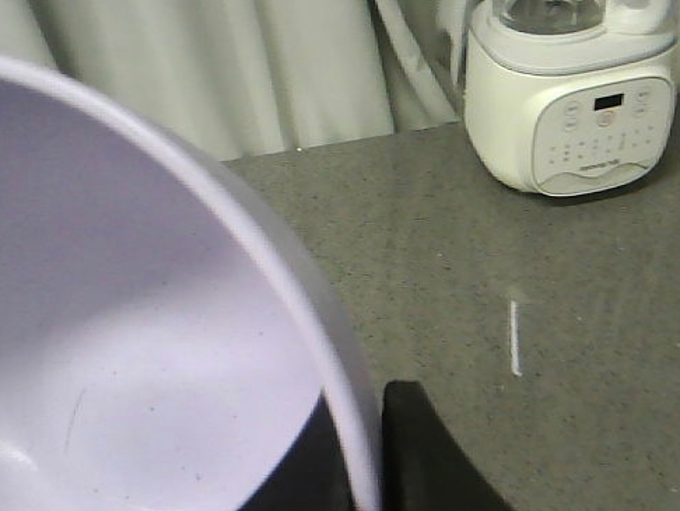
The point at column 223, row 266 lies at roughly 14.9 cm from the camera.
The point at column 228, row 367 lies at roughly 15.9 cm from the camera.
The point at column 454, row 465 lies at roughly 8.8 cm from the camera.
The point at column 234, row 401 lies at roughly 16.0 cm from the camera.
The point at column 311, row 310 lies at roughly 9.4 cm from the camera.
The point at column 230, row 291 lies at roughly 15.2 cm from the camera.
